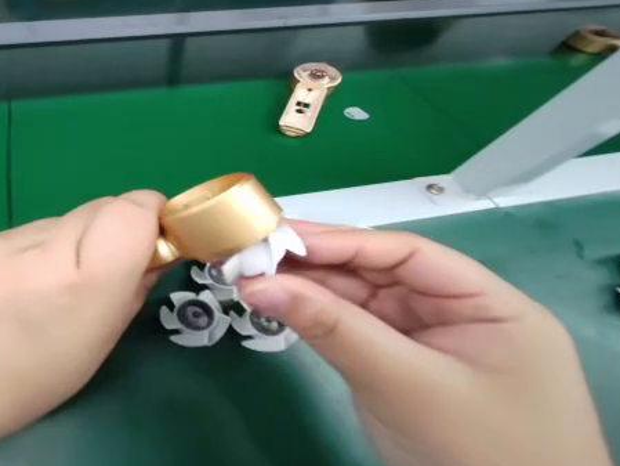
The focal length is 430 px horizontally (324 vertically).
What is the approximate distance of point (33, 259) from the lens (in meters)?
0.135

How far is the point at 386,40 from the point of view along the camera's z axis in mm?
1617

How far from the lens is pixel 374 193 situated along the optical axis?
36.6 cm

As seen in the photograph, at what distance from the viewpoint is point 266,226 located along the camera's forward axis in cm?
15.9

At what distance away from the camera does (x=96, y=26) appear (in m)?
0.696

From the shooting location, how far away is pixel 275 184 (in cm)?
36.5

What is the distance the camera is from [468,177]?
1.266 ft

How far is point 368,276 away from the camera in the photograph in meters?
0.209
